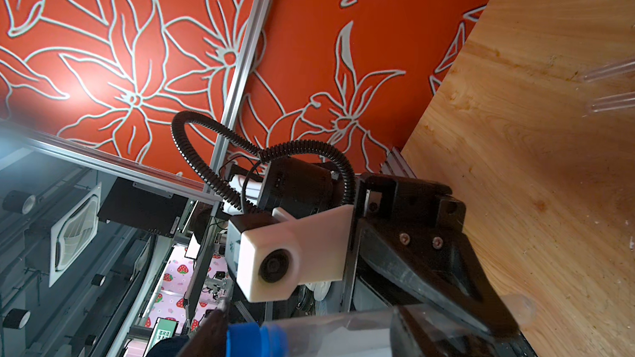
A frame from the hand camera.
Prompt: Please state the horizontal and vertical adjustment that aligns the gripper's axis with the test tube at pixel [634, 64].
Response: Right 0.344 metres, up 0.037 metres.

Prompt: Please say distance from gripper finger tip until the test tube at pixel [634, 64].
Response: Approximately 0.430 metres.

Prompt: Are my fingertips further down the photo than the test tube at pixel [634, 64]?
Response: Yes.

